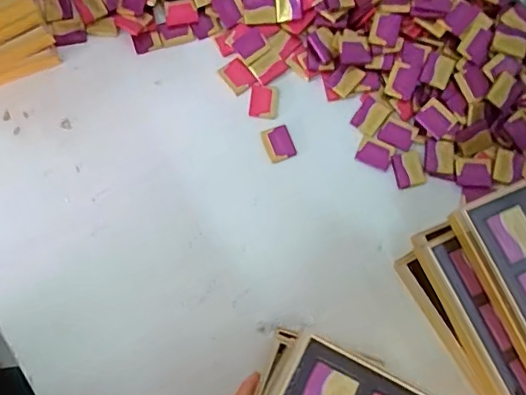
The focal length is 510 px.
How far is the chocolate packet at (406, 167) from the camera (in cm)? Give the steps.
Edges: (401, 151), (411, 187)
Physical size ≈ 4.2 cm
Size in pixels = √((411 − 401)² + (187 − 151)²) = 37 px
Distance = focal length × physical size ÷ size in pixels = 510 × 4.2 ÷ 37 = 57.9 cm
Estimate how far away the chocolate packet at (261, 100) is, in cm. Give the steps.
Edges: (263, 85), (263, 118)
Physical size ≈ 3.9 cm
Size in pixels = 118 − 85 = 33 px
Distance = focal length × physical size ÷ size in pixels = 510 × 3.9 ÷ 33 = 60.3 cm
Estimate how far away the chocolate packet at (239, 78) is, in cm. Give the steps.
Edges: (226, 63), (248, 89)
Physical size ≈ 4.1 cm
Size in pixels = √((248 − 226)² + (89 − 63)²) = 34 px
Distance = focal length × physical size ÷ size in pixels = 510 × 4.1 ÷ 34 = 61.5 cm
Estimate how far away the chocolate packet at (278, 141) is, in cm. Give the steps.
Edges: (271, 128), (284, 160)
Physical size ≈ 4.0 cm
Size in pixels = √((284 − 271)² + (160 − 128)²) = 35 px
Distance = focal length × physical size ÷ size in pixels = 510 × 4.0 ÷ 35 = 58.3 cm
